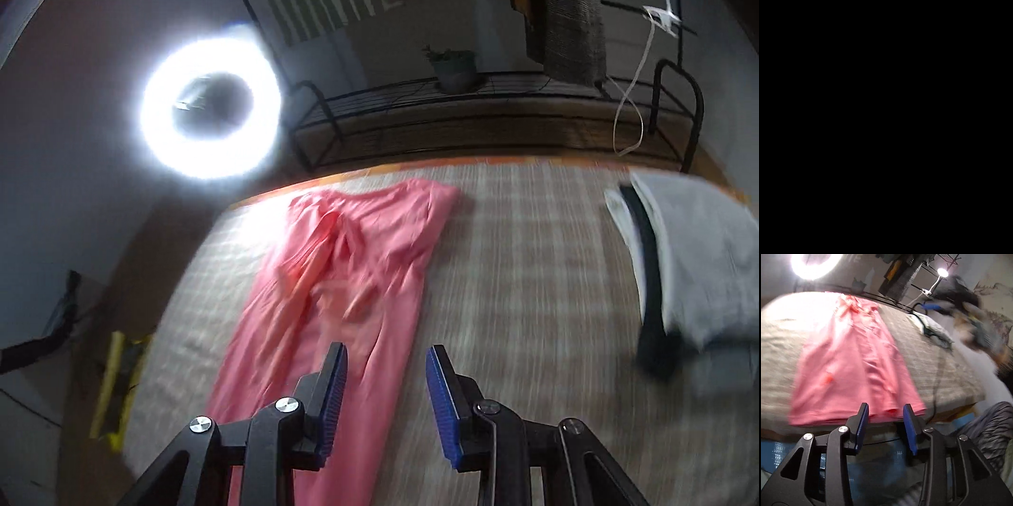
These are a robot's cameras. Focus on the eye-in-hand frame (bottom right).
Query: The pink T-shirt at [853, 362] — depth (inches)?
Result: 9 in
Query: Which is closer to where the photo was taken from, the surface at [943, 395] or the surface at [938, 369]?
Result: the surface at [943, 395]
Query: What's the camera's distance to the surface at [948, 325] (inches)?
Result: 49 in
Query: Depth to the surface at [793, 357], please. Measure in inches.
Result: 7 in
